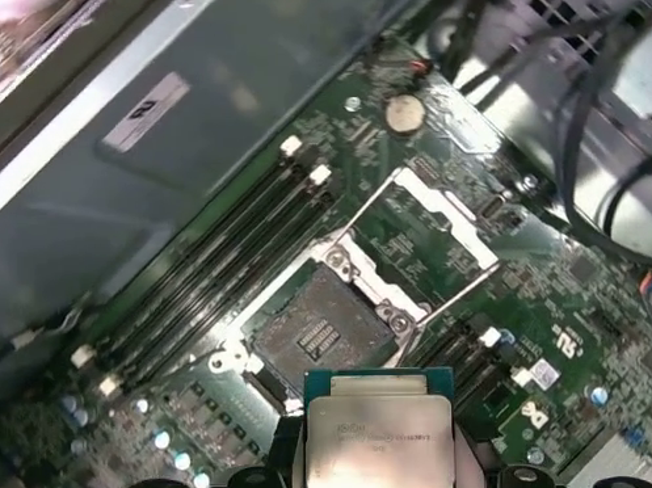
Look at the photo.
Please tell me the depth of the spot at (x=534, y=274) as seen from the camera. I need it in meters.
roughly 0.265 m

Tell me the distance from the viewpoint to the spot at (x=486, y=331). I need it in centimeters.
roughly 24.7 cm

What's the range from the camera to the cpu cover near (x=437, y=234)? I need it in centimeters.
roughly 26.9 cm

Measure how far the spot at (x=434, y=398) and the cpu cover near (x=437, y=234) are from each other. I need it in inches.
roughly 5.0 in

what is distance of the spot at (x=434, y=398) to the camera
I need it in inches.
roughly 6.1 in

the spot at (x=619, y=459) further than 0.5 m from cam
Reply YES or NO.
NO

